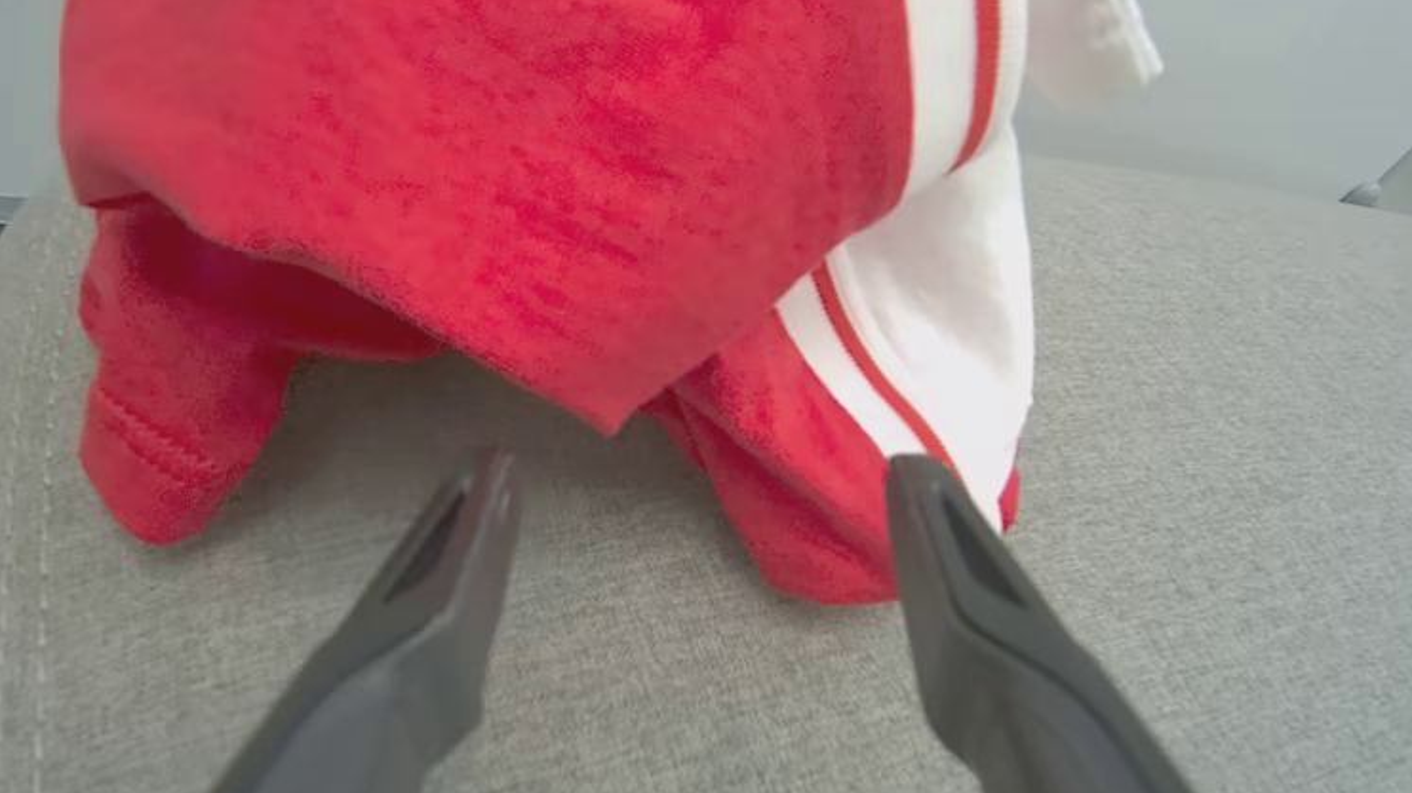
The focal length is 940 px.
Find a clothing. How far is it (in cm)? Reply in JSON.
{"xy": [537, 73], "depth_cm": 10.7}
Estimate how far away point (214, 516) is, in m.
0.162
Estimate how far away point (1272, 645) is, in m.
0.200
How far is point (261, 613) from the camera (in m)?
0.153
